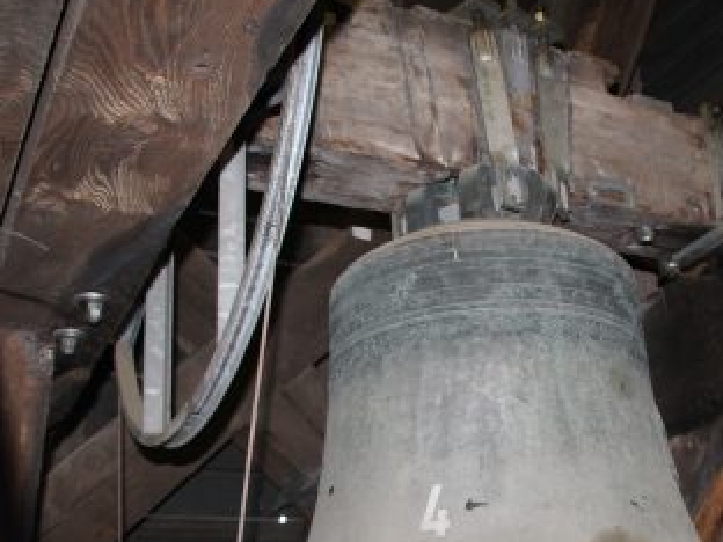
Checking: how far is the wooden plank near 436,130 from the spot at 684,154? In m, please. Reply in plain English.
As the crow flies, the wooden plank near 436,130 to the spot at 684,154 is 0.63 m.
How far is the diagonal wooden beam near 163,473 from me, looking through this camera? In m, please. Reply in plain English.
Relative to the camera, the diagonal wooden beam near 163,473 sits at a depth of 4.03 m.
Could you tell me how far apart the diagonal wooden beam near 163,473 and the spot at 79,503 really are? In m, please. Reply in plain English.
The diagonal wooden beam near 163,473 and the spot at 79,503 are 0.29 m apart.
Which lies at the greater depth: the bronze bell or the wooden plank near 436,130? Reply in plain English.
In this photo, of the bronze bell and the wooden plank near 436,130, the more distant one is the wooden plank.
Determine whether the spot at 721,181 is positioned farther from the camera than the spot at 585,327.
Yes.
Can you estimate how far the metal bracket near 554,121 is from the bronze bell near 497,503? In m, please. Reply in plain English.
The bronze bell near 497,503 and the metal bracket near 554,121 are 0.88 m apart.
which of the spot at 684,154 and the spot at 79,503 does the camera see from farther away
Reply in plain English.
Of the pair the spot at 684,154 and the spot at 79,503, the one farther out is the spot at 79,503.
